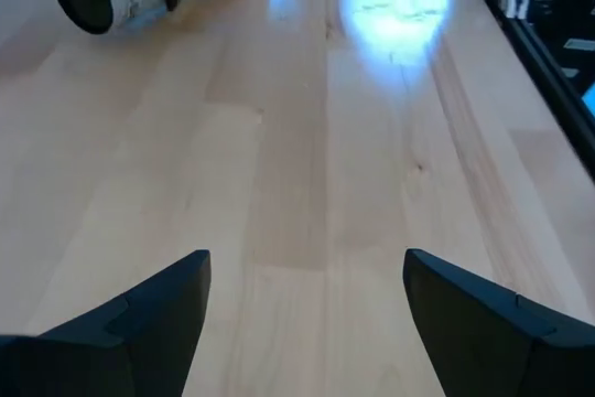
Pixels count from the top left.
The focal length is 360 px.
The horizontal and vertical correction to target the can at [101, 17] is 151 mm to the left and 100 mm up.
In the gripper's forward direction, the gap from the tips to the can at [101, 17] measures 232 mm.
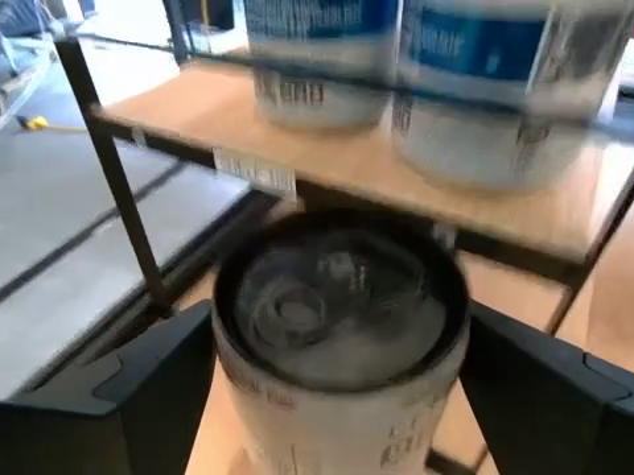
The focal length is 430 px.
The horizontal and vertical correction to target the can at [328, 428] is 2 mm to the left and 7 mm down.
